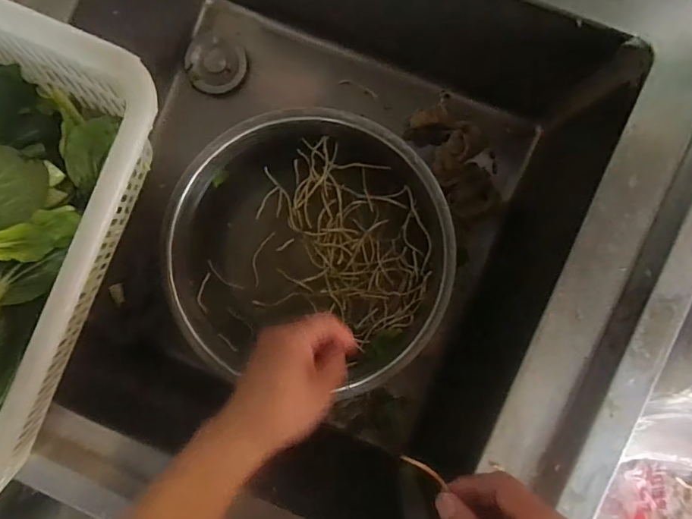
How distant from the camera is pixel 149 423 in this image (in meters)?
0.512

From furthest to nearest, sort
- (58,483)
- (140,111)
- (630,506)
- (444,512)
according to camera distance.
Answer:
(630,506)
(58,483)
(444,512)
(140,111)

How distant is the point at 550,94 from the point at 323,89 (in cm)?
30.1

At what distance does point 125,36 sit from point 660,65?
54.4 centimetres

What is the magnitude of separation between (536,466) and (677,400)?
167 mm

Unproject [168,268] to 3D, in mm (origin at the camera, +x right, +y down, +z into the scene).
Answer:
(-205, 11, 550)

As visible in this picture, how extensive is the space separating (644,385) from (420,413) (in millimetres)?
309

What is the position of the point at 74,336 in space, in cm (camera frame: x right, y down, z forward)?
(-23.3, 6.6, 40.3)

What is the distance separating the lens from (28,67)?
375 millimetres

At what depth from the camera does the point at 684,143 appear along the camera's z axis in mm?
429

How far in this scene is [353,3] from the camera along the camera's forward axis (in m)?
0.644

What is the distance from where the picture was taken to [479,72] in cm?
63.0

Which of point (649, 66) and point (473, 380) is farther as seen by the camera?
point (473, 380)

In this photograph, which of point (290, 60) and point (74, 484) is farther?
point (290, 60)

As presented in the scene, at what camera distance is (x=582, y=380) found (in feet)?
1.398

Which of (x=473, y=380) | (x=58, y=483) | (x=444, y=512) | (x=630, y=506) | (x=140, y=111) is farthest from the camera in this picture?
(x=473, y=380)

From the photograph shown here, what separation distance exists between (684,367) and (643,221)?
0.185 m

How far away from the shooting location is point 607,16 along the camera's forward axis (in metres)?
0.451

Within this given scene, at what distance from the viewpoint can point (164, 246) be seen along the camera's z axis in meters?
0.554

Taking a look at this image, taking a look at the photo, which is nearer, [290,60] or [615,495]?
[615,495]

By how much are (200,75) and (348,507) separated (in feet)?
2.059

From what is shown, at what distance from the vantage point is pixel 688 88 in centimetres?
43.4

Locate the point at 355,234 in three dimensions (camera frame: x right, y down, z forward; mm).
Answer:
(11, -31, 593)
